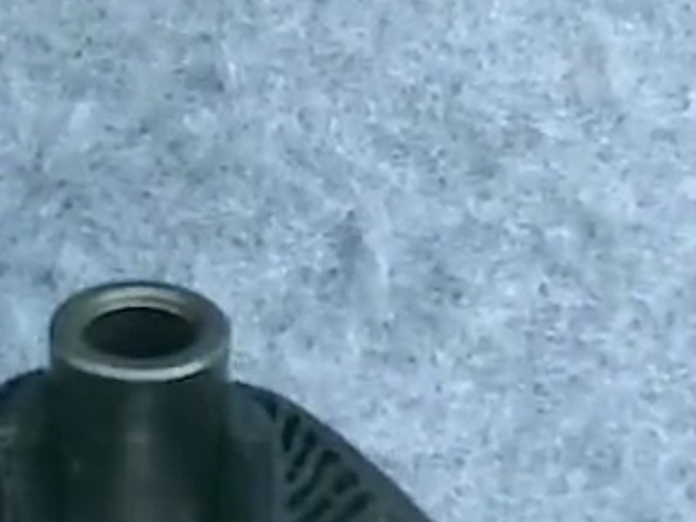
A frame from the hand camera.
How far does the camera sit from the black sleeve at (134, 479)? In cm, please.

11.1 cm.

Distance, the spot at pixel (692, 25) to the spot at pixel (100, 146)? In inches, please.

3.4 in.

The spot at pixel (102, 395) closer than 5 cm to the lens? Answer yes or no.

No.

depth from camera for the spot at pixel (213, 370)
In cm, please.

11.1 cm.

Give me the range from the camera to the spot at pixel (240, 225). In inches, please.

6.0 in.

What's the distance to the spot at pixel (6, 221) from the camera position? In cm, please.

15.2 cm.

